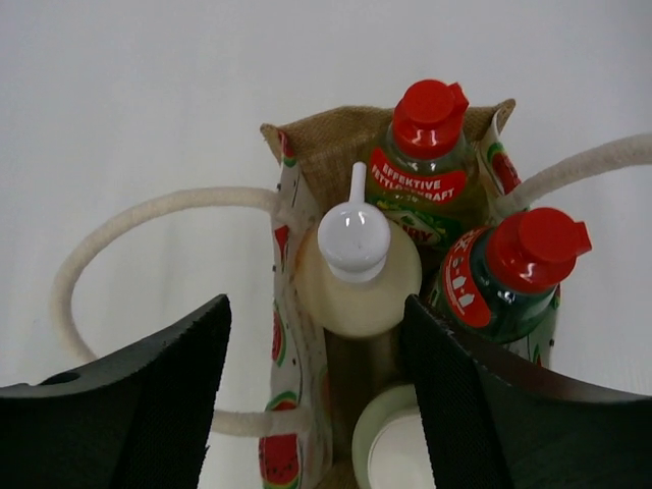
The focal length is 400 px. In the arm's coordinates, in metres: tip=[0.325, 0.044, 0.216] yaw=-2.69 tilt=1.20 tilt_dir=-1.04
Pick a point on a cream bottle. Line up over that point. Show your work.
Cream bottle: pixel (359, 265)
Where the gripper would land: (343, 329)
Offset right in the picture ~ 0.016 m
Offset up in the picture ~ 0.018 m
Picture right, in the arm's axes = (cos(yaw), sin(yaw)) = (cos(-2.69), sin(-2.69)) = (-0.900, -0.436)
Picture up, in the arm's axes = (-sin(yaw), cos(yaw)) = (0.436, -0.900)
Move = offset right * picture right + offset up * picture up = 0.016 * (-0.900, -0.436) + 0.018 * (0.436, -0.900) = (-0.007, -0.023) m
New position = tip + move = (0.325, 0.044) + (-0.007, -0.023) = (0.318, 0.021) m
Length of the move = sqrt((-0.007)**2 + (-0.023)**2) = 0.024 m
Lined up already (within 0.02 m)? 0.024 >= 0.02, so no
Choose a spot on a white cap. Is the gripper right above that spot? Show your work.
White cap: pixel (354, 236)
Where the gripper would land: (343, 329)
Offset right in the picture ~ 0.014 m
Offset up in the picture ~ 0.027 m
Picture right, in the arm's axes = (cos(yaw), sin(yaw)) = (cos(-2.69), sin(-2.69)) = (-0.900, -0.436)
Picture up, in the arm's axes = (-sin(yaw), cos(yaw)) = (0.436, -0.900)
Move = offset right * picture right + offset up * picture up = 0.014 * (-0.900, -0.436) + 0.027 * (0.436, -0.900) = (-0.001, -0.030) m
New position = tip + move = (0.325, 0.044) + (-0.001, -0.030) = (0.324, 0.014) m
Length of the move = sqrt((-0.001)**2 + (-0.030)**2) = 0.030 m
Lined up (within 0.02 m)? 0.030 >= 0.02, so no
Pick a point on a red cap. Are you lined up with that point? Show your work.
Red cap: pixel (535, 245)
Where the gripper would land: (343, 329)
Offset right in the picture ~ 0.078 m
Offset up in the picture ~ 0.016 m
Picture right, in the arm's axes = (cos(yaw), sin(yaw)) = (cos(-2.69), sin(-2.69)) = (-0.900, -0.436)
Picture up, in the arm's axes = (-sin(yaw), cos(yaw)) = (0.436, -0.900)
Move = offset right * picture right + offset up * picture up = 0.078 * (-0.900, -0.436) + 0.016 * (0.436, -0.900) = (-0.063, -0.048) m
New position = tip + move = (0.325, 0.044) + (-0.063, -0.048) = (0.262, -0.004) m
Length of the move = sqrt((-0.063)**2 + (-0.048)**2) = 0.079 m
Lined up (within 0.02 m)? 0.079 >= 0.02, so no
